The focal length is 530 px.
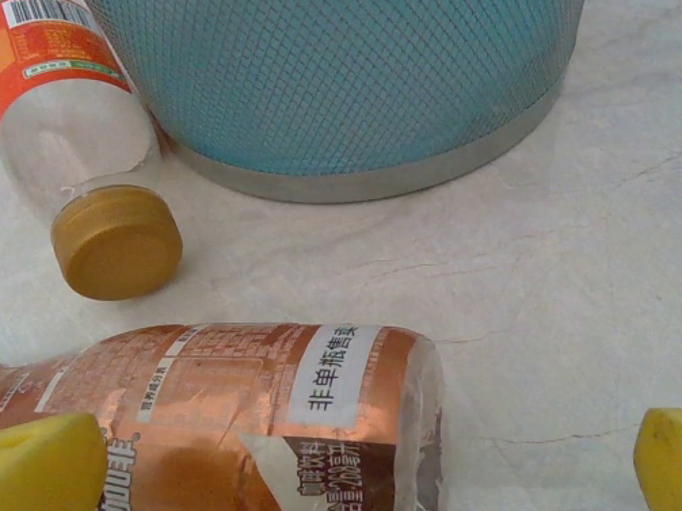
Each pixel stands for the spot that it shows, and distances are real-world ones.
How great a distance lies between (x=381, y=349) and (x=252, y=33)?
0.325 feet

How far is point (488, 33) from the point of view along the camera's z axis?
164mm

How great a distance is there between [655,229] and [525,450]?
0.316ft

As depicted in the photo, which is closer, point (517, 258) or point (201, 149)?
point (517, 258)

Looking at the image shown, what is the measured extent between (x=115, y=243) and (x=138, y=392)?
0.250 ft

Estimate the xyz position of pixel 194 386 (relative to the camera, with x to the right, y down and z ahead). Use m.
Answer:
(-0.030, 0.027, 0.111)

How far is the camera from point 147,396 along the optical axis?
0.372ft

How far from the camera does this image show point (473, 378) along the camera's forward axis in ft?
0.539

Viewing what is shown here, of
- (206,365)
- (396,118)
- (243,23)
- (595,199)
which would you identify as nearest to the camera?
(206,365)

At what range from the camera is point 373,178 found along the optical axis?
0.659 ft

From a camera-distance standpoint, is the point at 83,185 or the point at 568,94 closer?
the point at 83,185

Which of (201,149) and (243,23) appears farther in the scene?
(201,149)

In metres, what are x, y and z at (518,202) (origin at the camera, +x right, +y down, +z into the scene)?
(0.069, -0.021, 0.204)

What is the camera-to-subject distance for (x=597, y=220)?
0.193m

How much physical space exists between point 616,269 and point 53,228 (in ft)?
0.624

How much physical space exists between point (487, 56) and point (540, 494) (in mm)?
133

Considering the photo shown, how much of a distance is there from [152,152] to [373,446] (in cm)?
16.9

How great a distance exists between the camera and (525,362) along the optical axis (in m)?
0.165

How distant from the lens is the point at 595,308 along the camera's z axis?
0.565 feet

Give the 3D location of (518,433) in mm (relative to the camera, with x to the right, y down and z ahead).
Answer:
(51, 51, 152)

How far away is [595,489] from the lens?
140 millimetres

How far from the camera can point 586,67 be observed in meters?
0.248

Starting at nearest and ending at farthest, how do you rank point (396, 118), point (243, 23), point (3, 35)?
point (243, 23)
point (396, 118)
point (3, 35)
